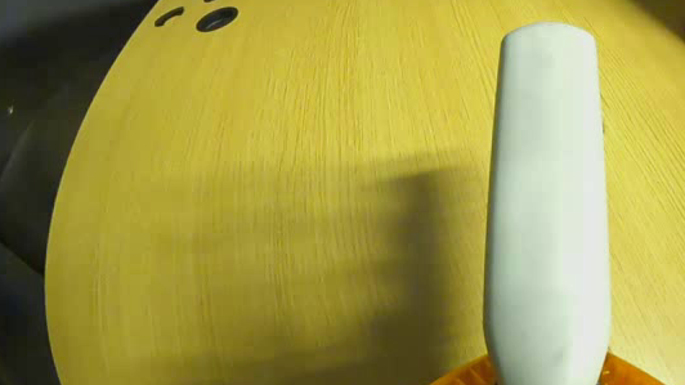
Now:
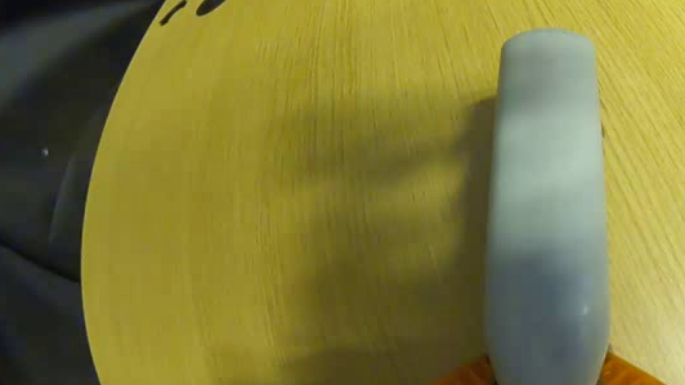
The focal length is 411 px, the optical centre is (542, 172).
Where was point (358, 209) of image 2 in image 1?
[356, 226]
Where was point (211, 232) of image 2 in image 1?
[211, 228]
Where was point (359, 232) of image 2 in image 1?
[357, 243]
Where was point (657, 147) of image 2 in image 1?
hidden
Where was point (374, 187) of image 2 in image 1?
[369, 211]
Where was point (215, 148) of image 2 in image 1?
[216, 157]
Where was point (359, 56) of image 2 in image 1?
[357, 107]
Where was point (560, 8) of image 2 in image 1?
hidden
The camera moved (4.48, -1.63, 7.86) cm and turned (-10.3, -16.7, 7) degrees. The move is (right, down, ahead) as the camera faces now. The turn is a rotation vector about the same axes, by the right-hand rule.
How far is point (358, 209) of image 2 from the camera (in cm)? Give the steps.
In image 1: (356, 226)
Lens distortion: too large to triangulate
Estimated depth ≈ 17.1 cm
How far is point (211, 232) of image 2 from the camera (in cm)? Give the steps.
In image 1: (211, 228)
Lens distortion: too large to triangulate
Estimated depth ≈ 17.1 cm
